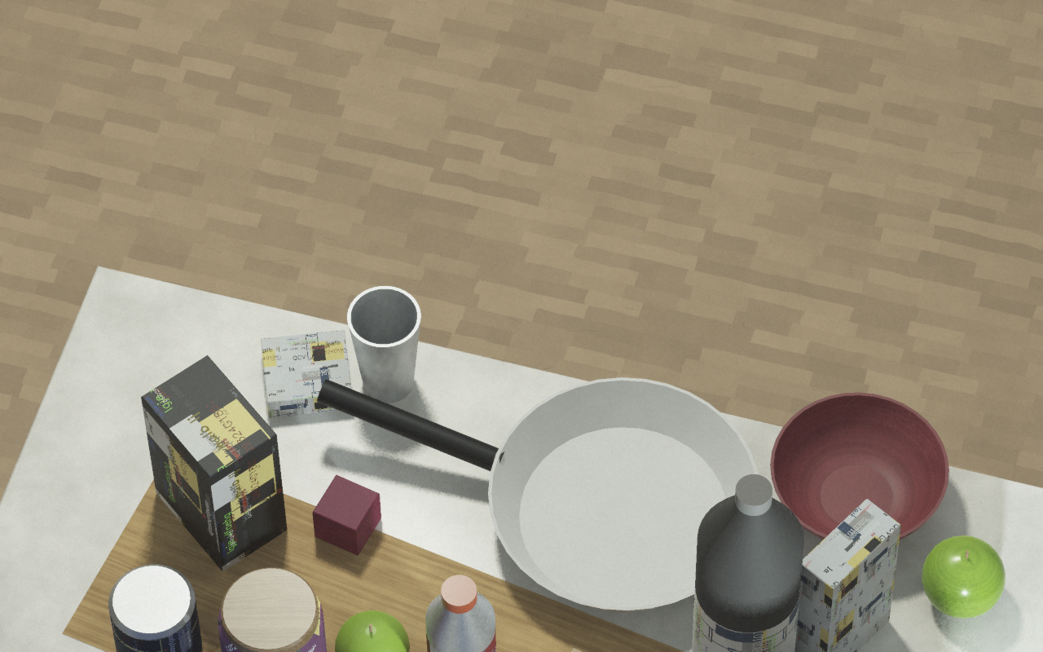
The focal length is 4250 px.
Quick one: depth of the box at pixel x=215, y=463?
3.63 metres
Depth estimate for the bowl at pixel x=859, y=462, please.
3.81 metres
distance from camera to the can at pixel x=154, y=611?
3.61 metres
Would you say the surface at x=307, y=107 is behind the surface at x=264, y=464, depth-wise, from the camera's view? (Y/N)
Y
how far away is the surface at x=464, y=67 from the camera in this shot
5.14 metres
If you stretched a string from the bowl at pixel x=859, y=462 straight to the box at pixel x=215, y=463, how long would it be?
0.59 metres
